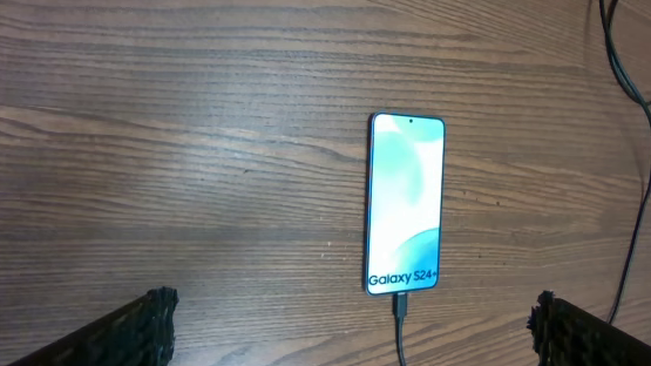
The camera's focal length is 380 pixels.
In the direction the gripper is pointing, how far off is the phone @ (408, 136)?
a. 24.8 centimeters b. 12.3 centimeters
a. 24.8 centimeters
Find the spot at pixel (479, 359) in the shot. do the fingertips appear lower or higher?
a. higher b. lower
a. higher
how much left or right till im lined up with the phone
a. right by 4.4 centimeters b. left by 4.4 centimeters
a. right by 4.4 centimeters
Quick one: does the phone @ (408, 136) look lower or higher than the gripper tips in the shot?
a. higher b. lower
a. higher
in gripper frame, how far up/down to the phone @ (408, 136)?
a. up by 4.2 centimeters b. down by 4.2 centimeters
b. down by 4.2 centimeters
